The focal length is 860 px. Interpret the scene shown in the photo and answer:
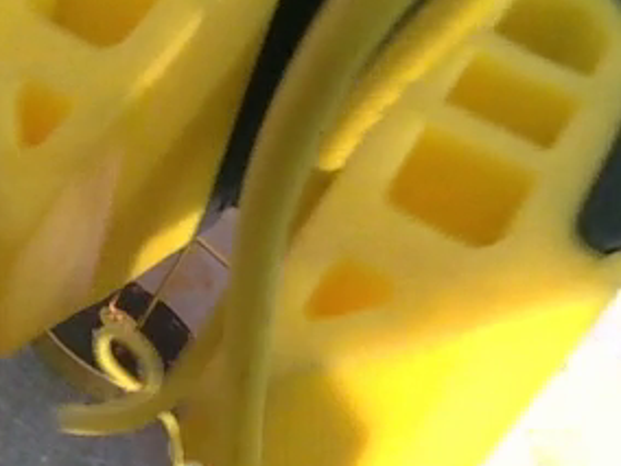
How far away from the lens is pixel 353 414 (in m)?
0.070

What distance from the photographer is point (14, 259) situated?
2.56 inches

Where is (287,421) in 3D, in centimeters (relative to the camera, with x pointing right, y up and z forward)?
(-0.2, -1.5, 6.7)

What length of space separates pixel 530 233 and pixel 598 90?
1.9cm

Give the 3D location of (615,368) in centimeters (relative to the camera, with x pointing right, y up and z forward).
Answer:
(24.6, -11.1, 73.1)

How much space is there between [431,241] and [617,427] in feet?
2.410

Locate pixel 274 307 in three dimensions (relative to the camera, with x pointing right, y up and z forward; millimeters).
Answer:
(-3, -5, 61)

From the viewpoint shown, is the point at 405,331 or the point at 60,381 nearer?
the point at 405,331

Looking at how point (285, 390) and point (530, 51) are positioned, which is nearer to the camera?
point (285, 390)

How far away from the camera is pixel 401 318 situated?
0.219 feet

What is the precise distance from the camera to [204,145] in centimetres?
10.5

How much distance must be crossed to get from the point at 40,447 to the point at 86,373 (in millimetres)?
76

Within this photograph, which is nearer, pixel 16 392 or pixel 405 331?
pixel 405 331

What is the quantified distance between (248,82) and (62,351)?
0.516 m

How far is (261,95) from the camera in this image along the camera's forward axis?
120 mm

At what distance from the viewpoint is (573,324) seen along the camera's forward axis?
7.4 cm

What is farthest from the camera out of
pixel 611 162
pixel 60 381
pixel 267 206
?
pixel 60 381

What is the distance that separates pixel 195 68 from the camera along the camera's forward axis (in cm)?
8.5

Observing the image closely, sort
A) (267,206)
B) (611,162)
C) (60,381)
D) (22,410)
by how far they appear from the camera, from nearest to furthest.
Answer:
1. (267,206)
2. (611,162)
3. (22,410)
4. (60,381)

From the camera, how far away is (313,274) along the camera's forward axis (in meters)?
0.067

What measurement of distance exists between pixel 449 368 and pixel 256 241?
0.022 metres

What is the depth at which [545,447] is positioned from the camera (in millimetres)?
759
